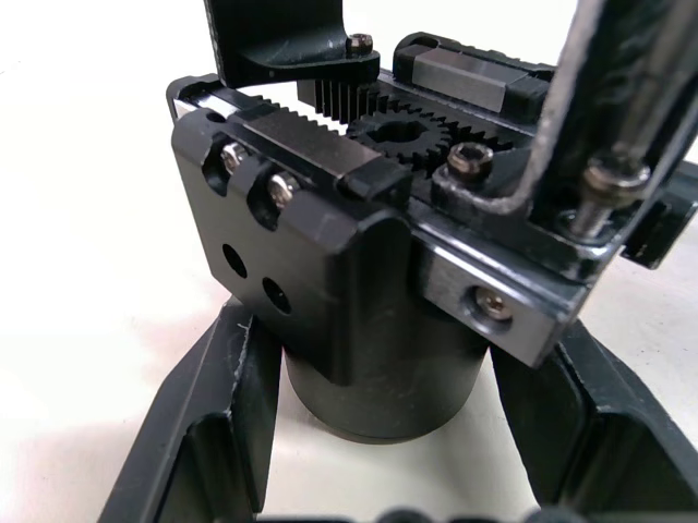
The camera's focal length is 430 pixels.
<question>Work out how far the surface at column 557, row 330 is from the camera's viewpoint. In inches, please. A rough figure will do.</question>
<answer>2 inches</answer>
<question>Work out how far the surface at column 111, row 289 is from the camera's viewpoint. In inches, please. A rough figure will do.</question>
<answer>5 inches</answer>
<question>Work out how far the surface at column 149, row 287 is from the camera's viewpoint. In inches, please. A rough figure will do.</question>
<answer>5 inches</answer>
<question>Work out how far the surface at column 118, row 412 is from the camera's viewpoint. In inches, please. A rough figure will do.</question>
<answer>4 inches</answer>
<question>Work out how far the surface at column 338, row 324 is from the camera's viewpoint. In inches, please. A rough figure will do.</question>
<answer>2 inches</answer>
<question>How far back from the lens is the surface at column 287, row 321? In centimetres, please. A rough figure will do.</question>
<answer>6 centimetres</answer>
